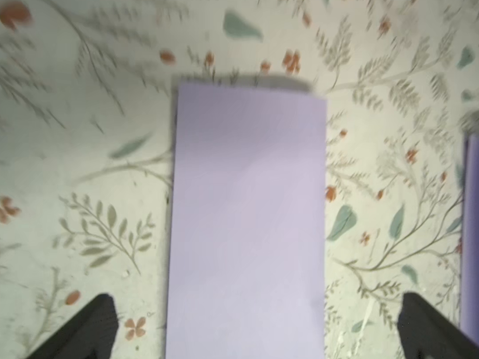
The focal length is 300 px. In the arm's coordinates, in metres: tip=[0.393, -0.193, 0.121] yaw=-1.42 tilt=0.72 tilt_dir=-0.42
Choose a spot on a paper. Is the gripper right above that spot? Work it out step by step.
Paper: pixel (245, 241)
Spot straight below the gripper: (184, 240)
Offset right in the picture ≈ 0.041 m
Offset up in the picture ≈ -0.004 m
Picture right, in the arm's axes = (cos(yaw), sin(yaw)) = (cos(-1.42), sin(-1.42)) = (0.150, -0.989)
Picture up, in the arm's axes = (-sin(yaw), cos(yaw)) = (0.989, 0.150)
Move = offset right * picture right + offset up * picture up = 0.041 * (0.150, -0.989) + (-0.004) * (0.989, 0.150) = (0.002, -0.041) m
Target = tip + move = (0.393, -0.193) + (0.002, -0.041) = (0.395, -0.234) m
Distance to move = sqrt(0.002^2 + (-0.041)^2) = 0.041 m
Lined up (within 0.02 m)? 0.041 >= 0.02, so no
